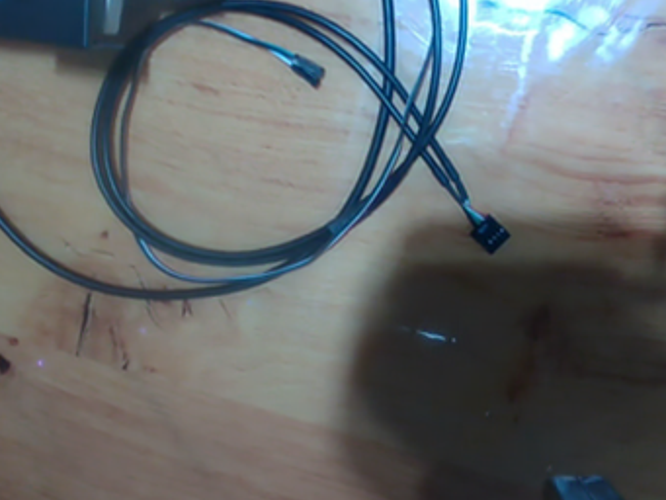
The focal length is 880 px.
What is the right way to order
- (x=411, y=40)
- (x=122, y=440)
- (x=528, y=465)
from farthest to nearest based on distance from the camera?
1. (x=122, y=440)
2. (x=528, y=465)
3. (x=411, y=40)

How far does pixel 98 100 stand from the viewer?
0.43 m

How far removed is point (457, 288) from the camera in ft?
1.37

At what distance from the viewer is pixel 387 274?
423mm

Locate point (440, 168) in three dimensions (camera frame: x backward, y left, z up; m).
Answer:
(-0.408, -0.050, 0.038)

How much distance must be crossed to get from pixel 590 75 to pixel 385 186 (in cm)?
10.5

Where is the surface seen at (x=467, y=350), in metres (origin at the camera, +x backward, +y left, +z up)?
(-0.423, -0.065, -0.049)

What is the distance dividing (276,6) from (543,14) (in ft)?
0.39

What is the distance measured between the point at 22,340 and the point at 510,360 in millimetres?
243

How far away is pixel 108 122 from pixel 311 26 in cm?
10.5

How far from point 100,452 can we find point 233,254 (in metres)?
0.13

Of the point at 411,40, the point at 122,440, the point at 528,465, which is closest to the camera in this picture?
the point at 411,40

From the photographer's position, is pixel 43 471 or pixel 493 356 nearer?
pixel 493 356

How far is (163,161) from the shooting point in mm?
430

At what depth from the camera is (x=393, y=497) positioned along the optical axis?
17.49 inches

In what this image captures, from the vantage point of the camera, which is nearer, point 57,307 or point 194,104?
point 194,104

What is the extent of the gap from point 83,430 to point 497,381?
21.2cm

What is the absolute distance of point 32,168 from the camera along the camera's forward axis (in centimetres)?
44.1

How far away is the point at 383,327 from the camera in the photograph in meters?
0.43

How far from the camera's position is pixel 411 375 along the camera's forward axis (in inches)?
16.95

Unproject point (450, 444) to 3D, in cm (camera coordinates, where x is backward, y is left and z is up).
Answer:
(-43.4, -5.8, -9.7)

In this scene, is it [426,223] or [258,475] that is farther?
[258,475]

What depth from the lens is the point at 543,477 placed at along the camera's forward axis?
0.43 metres
